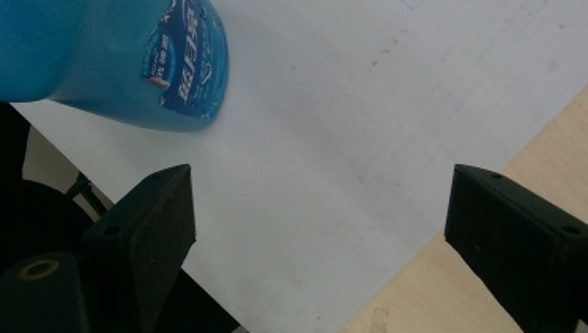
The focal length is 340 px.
Looking at this photo, what's the depth of the wooden table at <459, 306>? A rough figure will do. -> 26 centimeters
Looking at this photo, what's the depth of the blue bottle at <74, 46>? A rough figure will do. -> 10 centimeters
Looking at this photo, what's the depth of the point at <325, 65>? A rough figure will do. -> 24 centimeters
Looking at this photo, what's the depth of the point at <546, 125>? A rough figure will do. -> 24 centimeters
Looking at this photo, what's the depth of the point at <76, 57>? A rough figure will do. -> 10 centimeters
Looking at this photo, what's the depth of the point at <394, 32>? A rough figure will do. -> 24 centimeters
